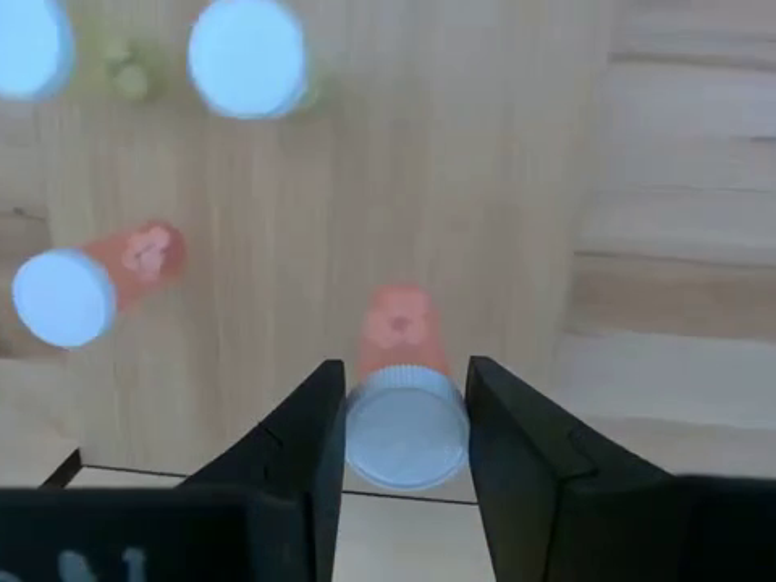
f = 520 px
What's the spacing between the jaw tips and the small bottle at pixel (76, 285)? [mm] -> The small bottle at pixel (76, 285) is 90 millimetres away.
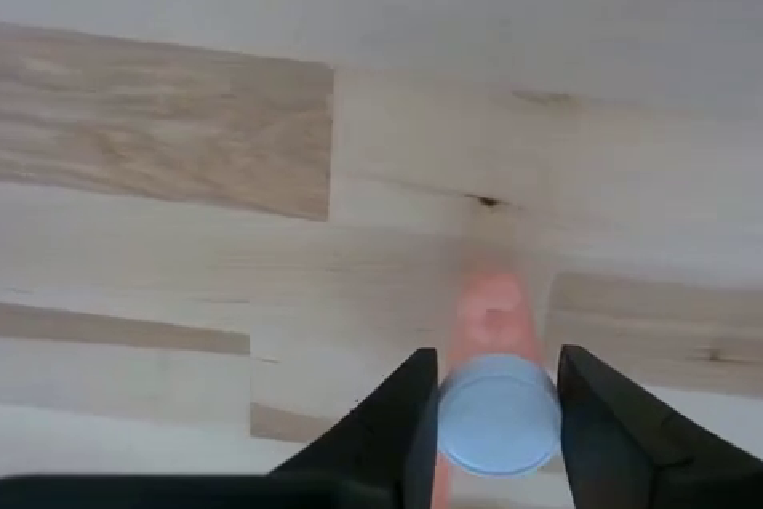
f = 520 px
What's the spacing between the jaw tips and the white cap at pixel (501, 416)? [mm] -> The white cap at pixel (501, 416) is 15 millimetres away.
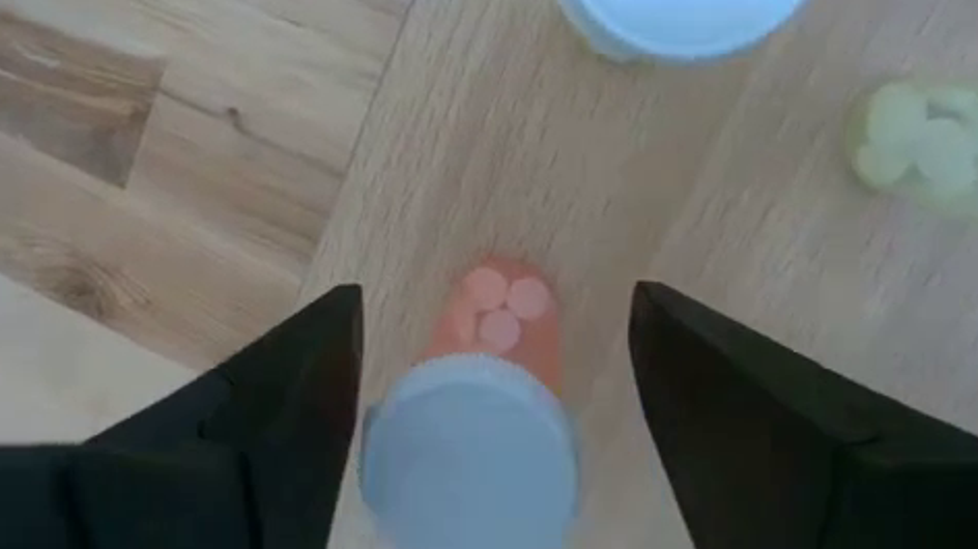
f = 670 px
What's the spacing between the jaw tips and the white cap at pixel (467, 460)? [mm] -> The white cap at pixel (467, 460) is 34 millimetres away.
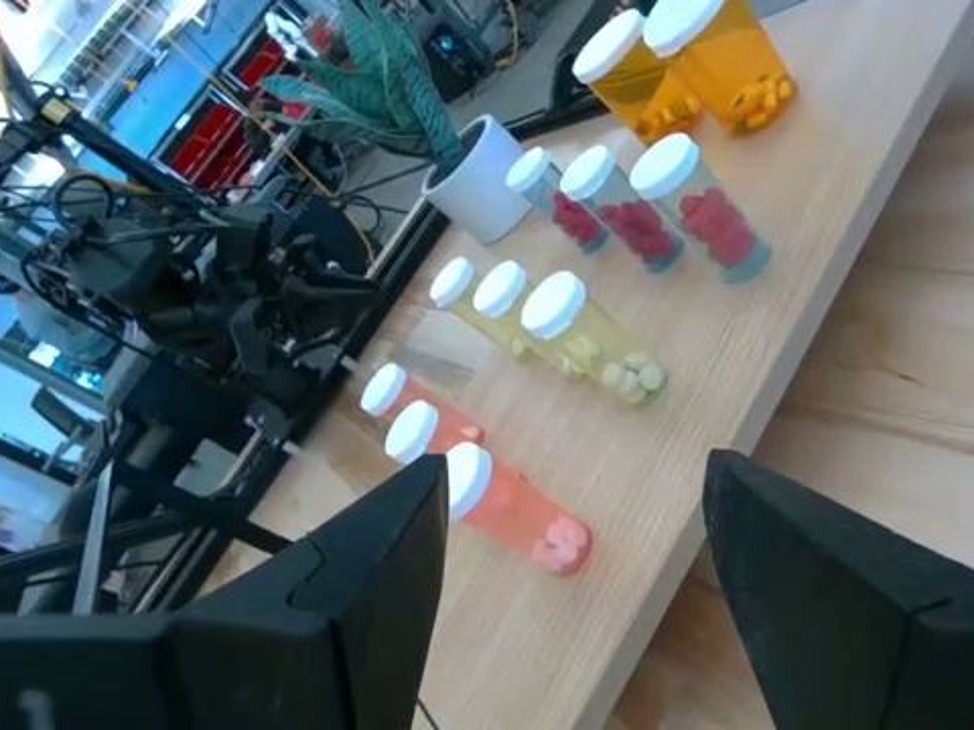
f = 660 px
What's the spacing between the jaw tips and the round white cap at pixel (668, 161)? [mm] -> The round white cap at pixel (668, 161) is 174 millimetres away.
